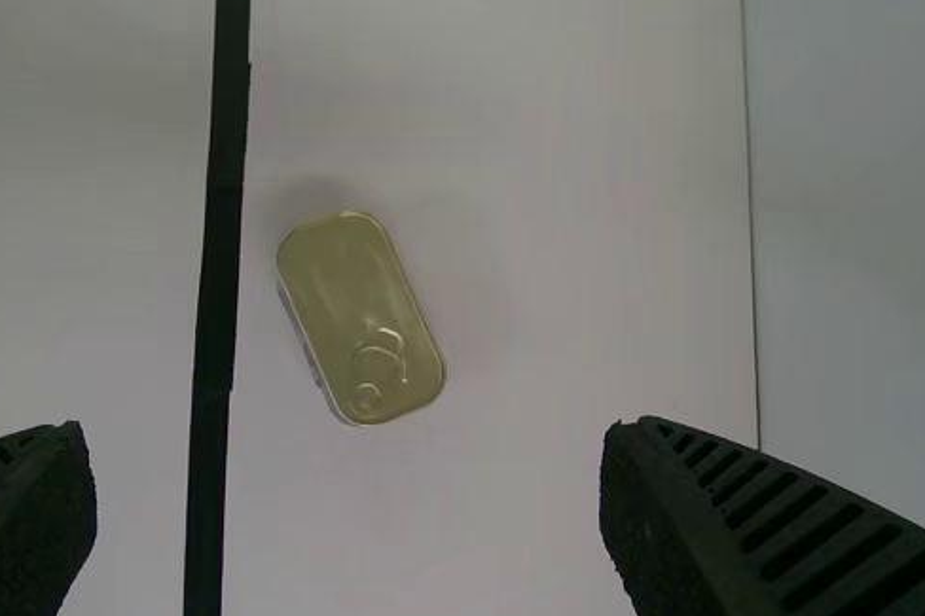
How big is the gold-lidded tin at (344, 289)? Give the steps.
Physical size ≈ 9.9 cm
Edge pixels: (314, 220), (399, 416)
Apparent size = √((399 − 314)² + (416 − 220)²) = 214 px
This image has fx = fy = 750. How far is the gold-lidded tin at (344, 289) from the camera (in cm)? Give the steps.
Distance from the camera = focal length × physical size / apparent size = 750 × 9.9 / 214 = 34.7 cm
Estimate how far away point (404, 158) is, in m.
0.411
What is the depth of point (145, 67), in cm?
38.8
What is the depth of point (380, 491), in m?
0.386
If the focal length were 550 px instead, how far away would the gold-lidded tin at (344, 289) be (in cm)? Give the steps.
Distance from the camera = focal length × physical size / apparent size = 550 × 9.9 / 214 = 25.4 cm
